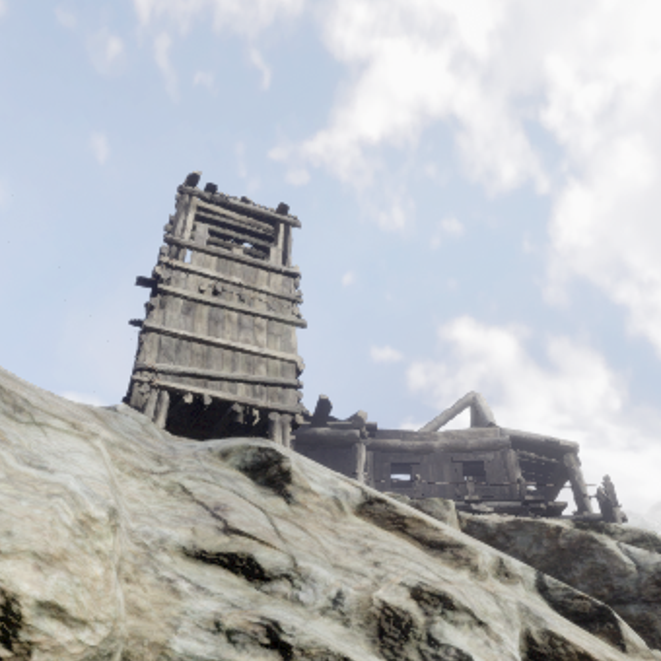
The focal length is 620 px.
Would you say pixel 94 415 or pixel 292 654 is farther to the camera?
pixel 94 415

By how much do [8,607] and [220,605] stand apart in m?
1.48

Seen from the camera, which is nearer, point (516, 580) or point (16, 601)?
point (16, 601)

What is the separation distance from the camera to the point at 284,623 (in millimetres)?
3282

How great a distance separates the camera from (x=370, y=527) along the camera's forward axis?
5302 millimetres

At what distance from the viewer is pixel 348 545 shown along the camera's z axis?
189 inches

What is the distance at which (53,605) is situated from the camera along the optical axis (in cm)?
224

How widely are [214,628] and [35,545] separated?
4.20ft

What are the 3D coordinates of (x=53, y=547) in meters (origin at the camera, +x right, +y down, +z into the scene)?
(-1.16, 0.91, 2.40)

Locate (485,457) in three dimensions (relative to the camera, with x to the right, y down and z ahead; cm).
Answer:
(508, 441, 2109)

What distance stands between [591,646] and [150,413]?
9620 mm

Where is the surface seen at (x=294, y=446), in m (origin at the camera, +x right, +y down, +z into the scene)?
(-1.23, 3.87, 19.92)

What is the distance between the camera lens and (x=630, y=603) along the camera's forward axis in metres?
7.51

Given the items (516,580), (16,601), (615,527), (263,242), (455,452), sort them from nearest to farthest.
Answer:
(16,601), (516,580), (615,527), (263,242), (455,452)

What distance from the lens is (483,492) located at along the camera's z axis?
20.5 m

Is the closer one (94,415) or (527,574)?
(94,415)

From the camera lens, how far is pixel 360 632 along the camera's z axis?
155 inches

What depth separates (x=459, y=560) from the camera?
5120 mm

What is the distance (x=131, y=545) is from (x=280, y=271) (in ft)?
41.1

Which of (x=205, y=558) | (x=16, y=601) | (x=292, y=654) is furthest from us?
(x=205, y=558)

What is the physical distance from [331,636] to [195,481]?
1554mm

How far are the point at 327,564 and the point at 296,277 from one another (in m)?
11.9

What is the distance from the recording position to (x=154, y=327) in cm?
1338
